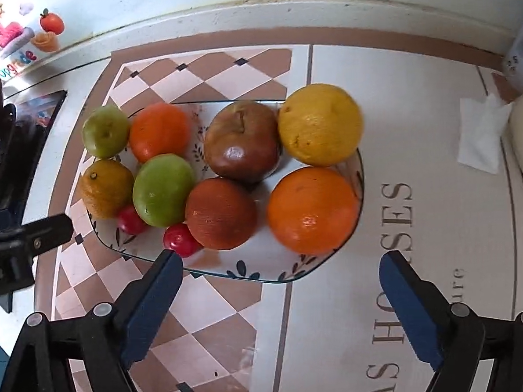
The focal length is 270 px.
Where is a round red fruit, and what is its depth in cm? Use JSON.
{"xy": [178, 238], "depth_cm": 19.5}
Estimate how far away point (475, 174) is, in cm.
22.0
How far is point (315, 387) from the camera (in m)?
0.176
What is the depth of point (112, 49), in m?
0.352
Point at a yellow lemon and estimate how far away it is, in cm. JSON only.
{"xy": [319, 121], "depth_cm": 17.2}
